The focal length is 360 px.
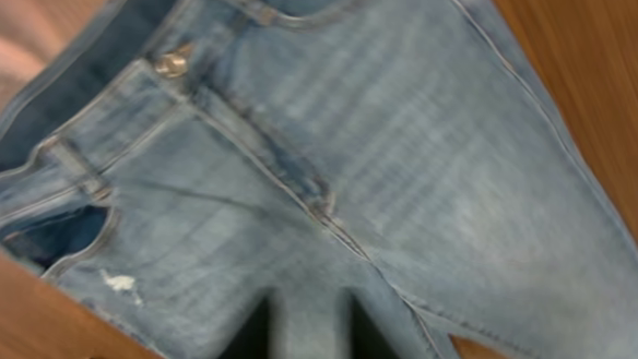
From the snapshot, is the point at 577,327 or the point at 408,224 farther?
the point at 577,327

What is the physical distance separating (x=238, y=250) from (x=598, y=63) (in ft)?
1.181

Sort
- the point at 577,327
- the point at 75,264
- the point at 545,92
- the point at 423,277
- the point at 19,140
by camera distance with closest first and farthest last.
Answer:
the point at 19,140 < the point at 75,264 < the point at 545,92 < the point at 423,277 < the point at 577,327

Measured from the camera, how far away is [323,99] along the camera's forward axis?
0.283m

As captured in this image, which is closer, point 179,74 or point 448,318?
point 179,74

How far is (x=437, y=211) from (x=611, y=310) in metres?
0.279

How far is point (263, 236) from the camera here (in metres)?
0.312

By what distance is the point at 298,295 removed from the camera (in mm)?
337

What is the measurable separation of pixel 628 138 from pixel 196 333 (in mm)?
458

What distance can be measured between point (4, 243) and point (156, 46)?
0.659 feet

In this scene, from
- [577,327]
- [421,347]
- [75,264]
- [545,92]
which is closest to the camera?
[75,264]

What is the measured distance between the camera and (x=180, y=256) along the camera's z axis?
305mm

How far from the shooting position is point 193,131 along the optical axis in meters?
0.274

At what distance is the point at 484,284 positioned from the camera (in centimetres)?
37.2

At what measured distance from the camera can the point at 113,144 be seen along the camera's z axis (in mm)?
267

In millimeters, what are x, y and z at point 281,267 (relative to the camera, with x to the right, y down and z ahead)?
(-35, 81, 325)

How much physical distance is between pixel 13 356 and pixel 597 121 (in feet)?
1.884

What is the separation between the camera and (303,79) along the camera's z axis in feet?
0.905

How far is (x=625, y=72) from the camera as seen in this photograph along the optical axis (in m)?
0.324

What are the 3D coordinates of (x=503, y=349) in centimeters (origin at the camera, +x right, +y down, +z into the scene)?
(21.2, 19.6, 40.9)

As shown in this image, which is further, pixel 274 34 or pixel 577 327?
pixel 577 327

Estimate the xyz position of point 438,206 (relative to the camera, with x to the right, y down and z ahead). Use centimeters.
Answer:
(11.2, 2.6, 33.3)

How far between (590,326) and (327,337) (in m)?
0.321
